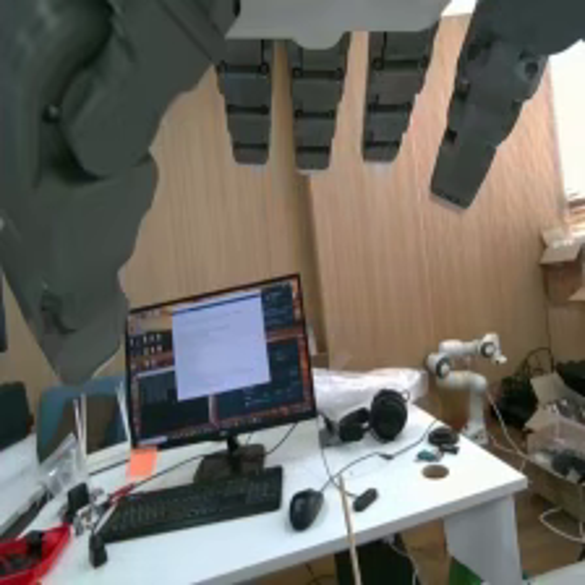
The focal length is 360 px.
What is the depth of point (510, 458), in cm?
241.4
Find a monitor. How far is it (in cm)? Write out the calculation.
Pixel: (223, 364)
Endpoints: (130, 380), (309, 358)
Apparent span = sqrt((309 - 130)**2 + (380 - 358)**2) = 180 px
Real span ~ 51.8 cm
Distance = focal length * real span / apparent span = 360 * 51.8 / 180 = 103.6 cm
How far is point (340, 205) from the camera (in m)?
2.550
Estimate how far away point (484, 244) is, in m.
2.794
